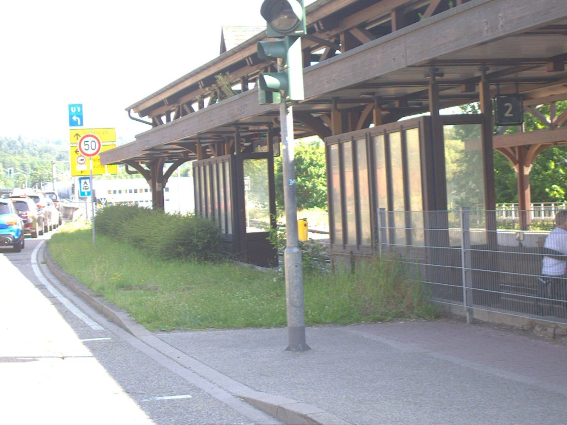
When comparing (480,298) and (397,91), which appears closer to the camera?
(480,298)

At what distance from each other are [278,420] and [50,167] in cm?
2333

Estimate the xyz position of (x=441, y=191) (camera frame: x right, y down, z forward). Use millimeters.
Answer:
(1909, -247, 14666)

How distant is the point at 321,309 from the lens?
13.8 meters

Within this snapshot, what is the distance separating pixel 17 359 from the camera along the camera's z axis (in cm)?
1133

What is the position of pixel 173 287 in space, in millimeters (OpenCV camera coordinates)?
(-1531, 1032, 16893)

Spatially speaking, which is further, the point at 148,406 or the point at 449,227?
the point at 449,227

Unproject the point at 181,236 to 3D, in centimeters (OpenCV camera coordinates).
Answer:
(-192, 46, 2291)

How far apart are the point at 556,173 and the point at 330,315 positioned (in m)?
38.5

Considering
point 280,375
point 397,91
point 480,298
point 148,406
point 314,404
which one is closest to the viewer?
point 314,404

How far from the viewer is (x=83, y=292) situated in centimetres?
1859

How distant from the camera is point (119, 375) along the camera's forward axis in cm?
1031

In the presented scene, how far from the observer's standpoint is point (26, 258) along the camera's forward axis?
2901 cm

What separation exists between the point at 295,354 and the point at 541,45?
14.2 ft

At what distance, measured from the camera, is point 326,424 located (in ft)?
24.3

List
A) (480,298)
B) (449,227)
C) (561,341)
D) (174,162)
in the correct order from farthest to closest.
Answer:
1. (174,162)
2. (449,227)
3. (480,298)
4. (561,341)

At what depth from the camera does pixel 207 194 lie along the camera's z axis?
2785cm

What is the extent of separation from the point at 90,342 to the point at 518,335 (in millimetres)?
4320

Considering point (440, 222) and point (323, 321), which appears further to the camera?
point (440, 222)

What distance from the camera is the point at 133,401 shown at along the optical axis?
9139 mm

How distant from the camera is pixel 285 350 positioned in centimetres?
1154

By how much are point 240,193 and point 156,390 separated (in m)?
15.2

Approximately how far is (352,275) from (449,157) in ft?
6.24
